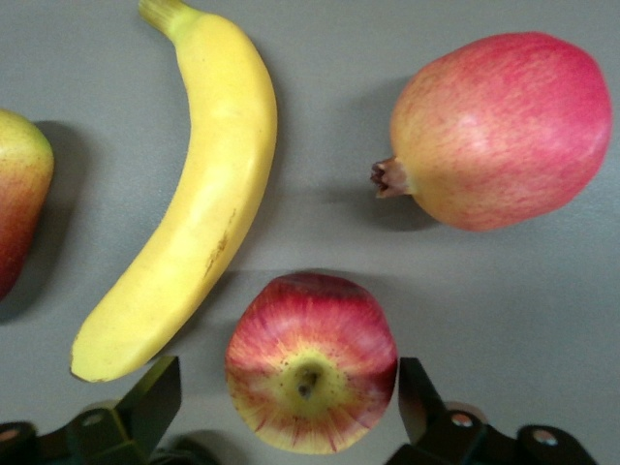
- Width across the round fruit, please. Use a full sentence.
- To fit around the round fruit, the fingers should spread 7.4 cm.
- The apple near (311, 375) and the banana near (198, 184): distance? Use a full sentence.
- The distance from the apple to the banana is 9.0 cm.
